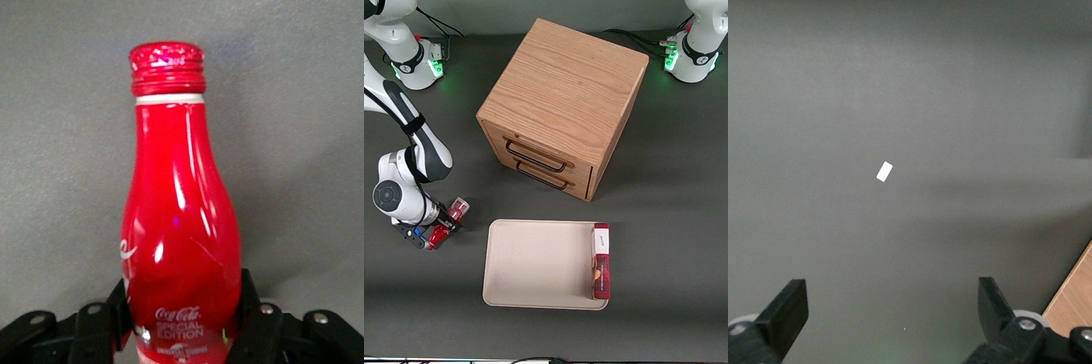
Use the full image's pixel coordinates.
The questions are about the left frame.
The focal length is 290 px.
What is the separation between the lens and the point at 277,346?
0.083 metres

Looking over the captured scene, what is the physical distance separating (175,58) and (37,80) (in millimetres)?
71

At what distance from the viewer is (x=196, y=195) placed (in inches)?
4.05

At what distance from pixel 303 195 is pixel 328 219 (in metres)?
0.018

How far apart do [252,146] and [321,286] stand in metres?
0.083

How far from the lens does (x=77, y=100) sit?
0.134 meters

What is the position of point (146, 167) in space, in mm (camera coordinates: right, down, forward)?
(-12, -5, 104)

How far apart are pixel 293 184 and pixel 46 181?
4.67 inches

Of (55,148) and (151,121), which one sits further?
(55,148)

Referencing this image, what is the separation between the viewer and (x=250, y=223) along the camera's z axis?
0.144 m

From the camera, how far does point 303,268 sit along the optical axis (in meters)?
0.146

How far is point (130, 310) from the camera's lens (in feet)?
0.386

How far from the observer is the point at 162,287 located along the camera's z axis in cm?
10.5

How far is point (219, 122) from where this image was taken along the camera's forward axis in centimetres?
13.3

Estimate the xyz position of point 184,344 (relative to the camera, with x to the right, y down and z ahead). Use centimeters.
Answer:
(0.1, 6.1, 10.9)

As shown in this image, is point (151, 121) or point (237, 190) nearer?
point (151, 121)
